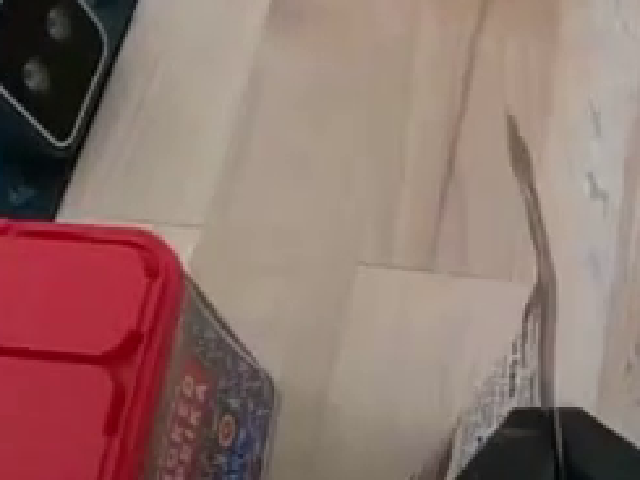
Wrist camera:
the red-lidded tin at (x=53, y=423) observed depth: 0.144 m
camera depth of the surface at (x=252, y=90): 0.269 m
depth of the surface at (x=484, y=316): 0.222 m
